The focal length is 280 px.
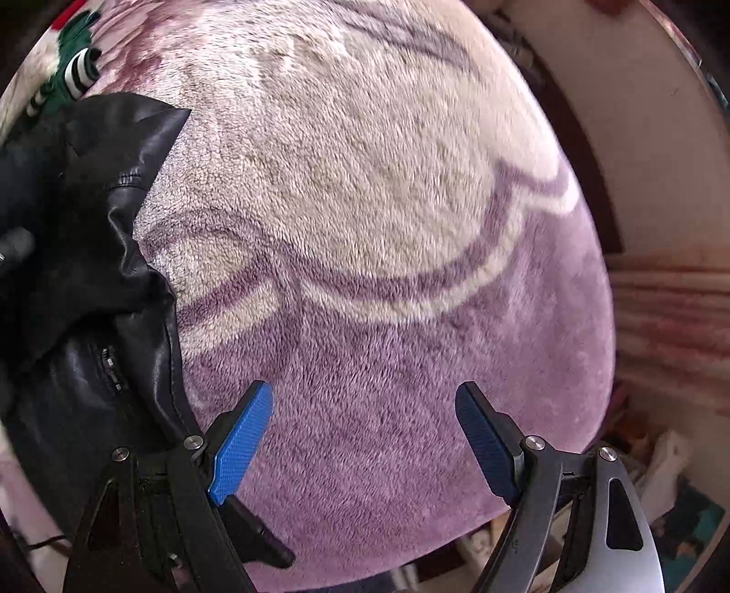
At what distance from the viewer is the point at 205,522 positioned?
0.046 meters

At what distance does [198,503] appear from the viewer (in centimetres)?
5.1

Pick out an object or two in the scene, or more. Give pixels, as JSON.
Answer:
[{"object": "blanket", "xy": [388, 227]}, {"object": "jacket", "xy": [91, 283]}]
